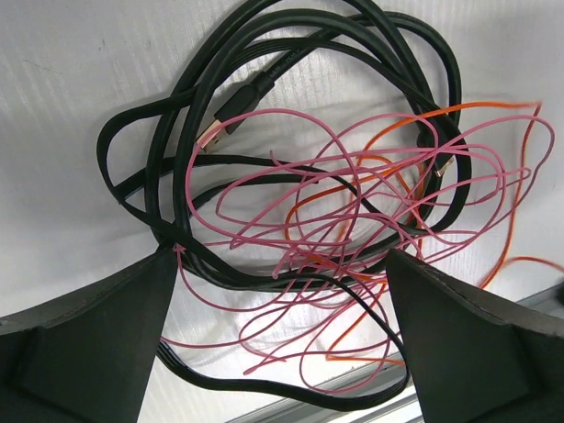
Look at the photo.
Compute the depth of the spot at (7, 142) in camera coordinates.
0.13 meters
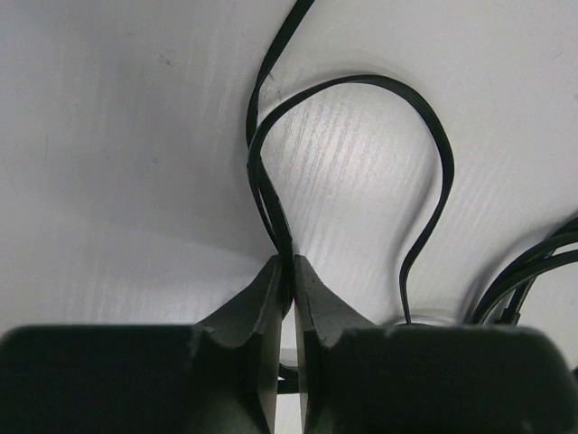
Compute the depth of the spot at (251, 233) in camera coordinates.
0.14 meters
